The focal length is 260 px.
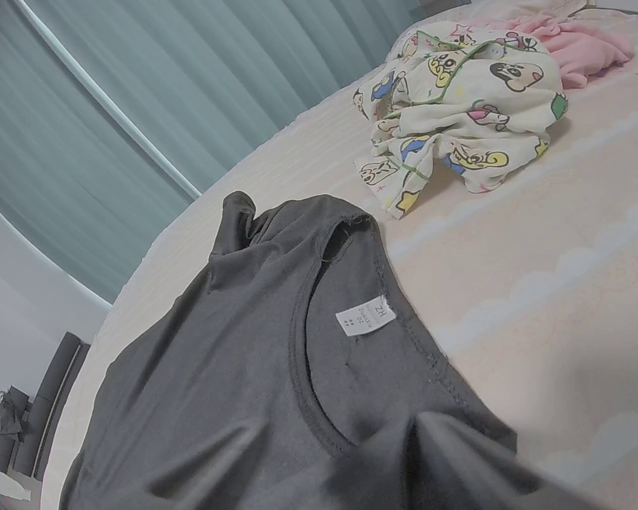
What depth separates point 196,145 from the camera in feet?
4.668

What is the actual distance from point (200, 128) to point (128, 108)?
1.564 ft

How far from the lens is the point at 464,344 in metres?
0.106

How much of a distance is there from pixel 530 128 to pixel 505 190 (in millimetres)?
58

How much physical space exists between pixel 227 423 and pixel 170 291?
383 millimetres

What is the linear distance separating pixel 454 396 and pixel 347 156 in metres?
0.335

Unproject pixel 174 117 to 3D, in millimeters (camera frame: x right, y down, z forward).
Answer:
(-828, -807, 1309)

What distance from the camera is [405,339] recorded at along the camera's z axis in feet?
0.410

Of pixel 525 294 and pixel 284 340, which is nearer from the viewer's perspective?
pixel 525 294

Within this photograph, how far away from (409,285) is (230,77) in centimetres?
154.8

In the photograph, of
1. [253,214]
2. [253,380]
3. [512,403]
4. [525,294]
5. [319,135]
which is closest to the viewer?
[512,403]

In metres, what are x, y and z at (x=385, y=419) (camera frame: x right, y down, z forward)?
(0.030, 0.076, 0.102)

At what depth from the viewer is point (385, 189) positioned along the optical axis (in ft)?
0.758

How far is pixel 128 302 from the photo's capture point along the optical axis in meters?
0.740

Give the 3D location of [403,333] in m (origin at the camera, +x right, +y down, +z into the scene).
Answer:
(0.045, 0.041, 0.128)

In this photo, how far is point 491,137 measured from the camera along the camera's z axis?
16.4cm

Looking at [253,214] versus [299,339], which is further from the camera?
[253,214]

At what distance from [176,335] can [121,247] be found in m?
2.031

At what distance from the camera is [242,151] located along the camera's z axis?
1482 mm

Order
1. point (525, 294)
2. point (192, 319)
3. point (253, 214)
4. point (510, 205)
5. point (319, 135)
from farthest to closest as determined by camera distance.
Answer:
point (319, 135) → point (253, 214) → point (192, 319) → point (510, 205) → point (525, 294)

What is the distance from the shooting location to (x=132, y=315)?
0.575m

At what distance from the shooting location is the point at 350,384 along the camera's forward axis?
0.126 m

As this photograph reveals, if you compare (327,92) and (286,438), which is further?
(327,92)
